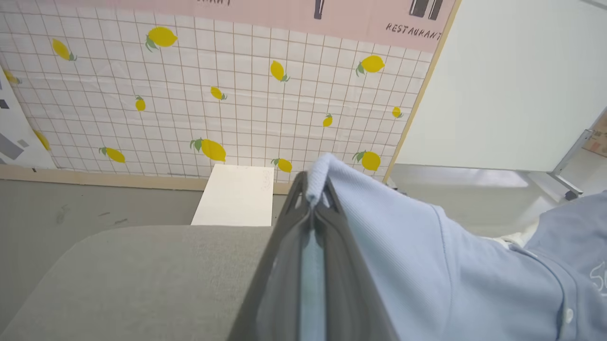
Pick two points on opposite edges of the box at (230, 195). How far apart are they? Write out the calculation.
Real span ≈ 22.3 cm
Edge pixels: (202, 194), (272, 197)
Span in pixels = sqrt((272 - 202)^2 + (197 - 194)^2) = 70 px
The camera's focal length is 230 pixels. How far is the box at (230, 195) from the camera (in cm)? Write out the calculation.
Depth = focal length * real span / span in pixels = 230 * 22.3 / 70 = 73.3 cm
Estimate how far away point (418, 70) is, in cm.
72.1
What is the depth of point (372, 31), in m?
0.646
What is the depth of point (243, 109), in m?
0.745
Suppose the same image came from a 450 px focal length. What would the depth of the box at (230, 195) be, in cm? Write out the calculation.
Depth = focal length * real span / span in pixels = 450 * 22.3 / 70 = 143.4 cm
